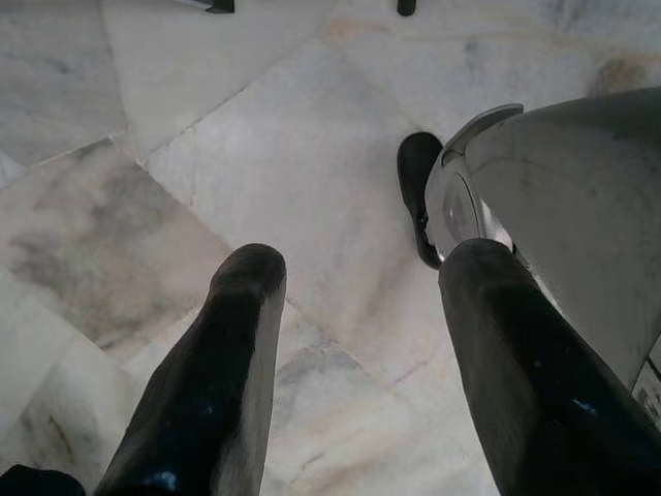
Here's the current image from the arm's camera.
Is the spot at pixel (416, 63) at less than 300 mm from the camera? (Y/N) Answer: N.
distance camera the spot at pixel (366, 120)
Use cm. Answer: Approx. 57.3 cm.
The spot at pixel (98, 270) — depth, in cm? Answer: Approx. 65.9 cm.
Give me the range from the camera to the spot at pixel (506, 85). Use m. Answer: Approx. 0.549 m.
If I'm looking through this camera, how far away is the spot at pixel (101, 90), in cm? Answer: Approx. 58.9 cm.
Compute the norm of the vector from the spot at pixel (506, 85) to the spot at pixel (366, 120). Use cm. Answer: Approx. 19.0 cm.
